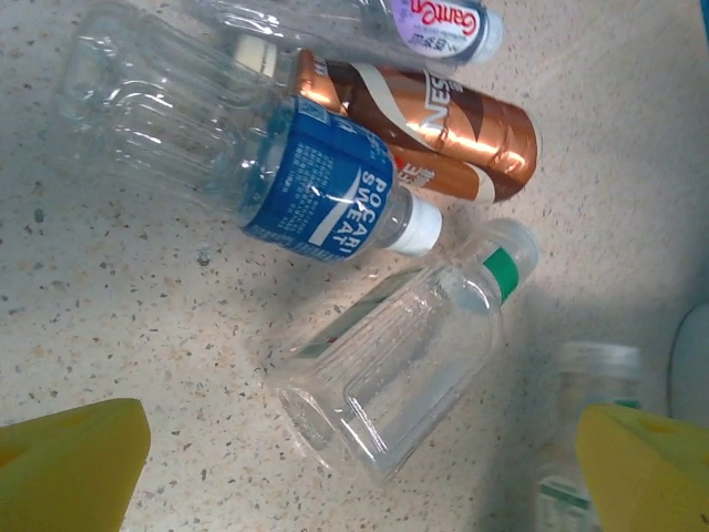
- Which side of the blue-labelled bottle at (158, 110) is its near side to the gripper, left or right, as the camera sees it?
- right
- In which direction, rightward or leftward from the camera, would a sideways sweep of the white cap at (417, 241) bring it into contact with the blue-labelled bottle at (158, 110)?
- leftward
